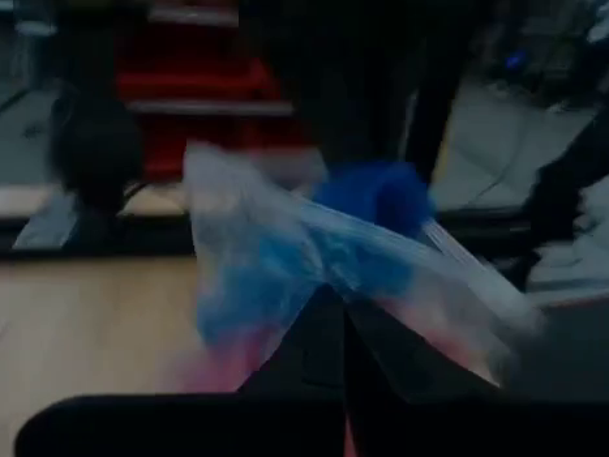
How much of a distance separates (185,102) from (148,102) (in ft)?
0.540

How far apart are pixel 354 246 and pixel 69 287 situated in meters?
0.390

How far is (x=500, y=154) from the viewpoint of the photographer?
313.8cm

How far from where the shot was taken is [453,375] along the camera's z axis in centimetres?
6.3

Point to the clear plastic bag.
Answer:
(274, 256)

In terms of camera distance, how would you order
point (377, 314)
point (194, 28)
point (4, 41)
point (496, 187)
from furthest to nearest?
1. point (4, 41)
2. point (496, 187)
3. point (194, 28)
4. point (377, 314)

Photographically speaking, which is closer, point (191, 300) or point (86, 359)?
point (86, 359)

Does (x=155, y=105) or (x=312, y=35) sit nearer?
(x=312, y=35)

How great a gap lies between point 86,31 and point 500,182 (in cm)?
269.5

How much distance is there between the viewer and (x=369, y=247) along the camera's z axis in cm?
13.2

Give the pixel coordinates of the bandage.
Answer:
[369, 203]

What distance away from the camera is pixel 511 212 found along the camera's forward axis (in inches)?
24.21

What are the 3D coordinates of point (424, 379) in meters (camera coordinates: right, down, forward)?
(0.018, 0.022, 0.062)

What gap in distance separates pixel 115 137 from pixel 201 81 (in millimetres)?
1445

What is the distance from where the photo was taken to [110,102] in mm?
406

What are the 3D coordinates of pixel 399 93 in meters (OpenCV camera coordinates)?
(0.035, -0.050, 0.158)

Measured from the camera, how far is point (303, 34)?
14.2 centimetres

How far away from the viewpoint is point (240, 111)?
1.815 meters

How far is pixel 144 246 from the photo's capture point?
18.68 inches
